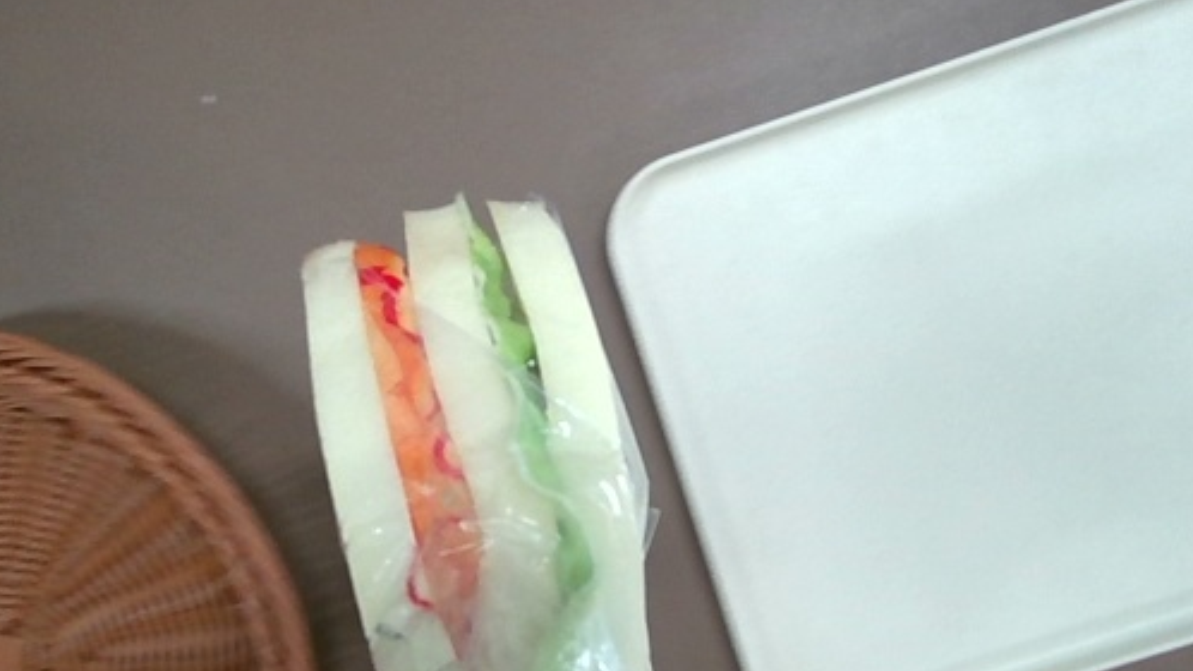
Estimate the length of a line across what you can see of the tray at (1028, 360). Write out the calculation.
Actual size ≈ 27.1 cm
Opposite edges: (973, 53), (1167, 650)
Size in pixels = sqrt((1167 - 973)^2 + (650 - 53)^2) = 628 px
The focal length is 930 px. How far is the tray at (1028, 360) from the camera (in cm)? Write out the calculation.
Depth = focal length * actual size / size in pixels = 930 * 27.1 / 628 = 40.1 cm
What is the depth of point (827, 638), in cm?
40.8
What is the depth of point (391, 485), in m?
0.132
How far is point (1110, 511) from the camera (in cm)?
40.0
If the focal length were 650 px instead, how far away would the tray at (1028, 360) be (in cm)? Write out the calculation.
Depth = focal length * actual size / size in pixels = 650 * 27.1 / 628 = 28.0 cm
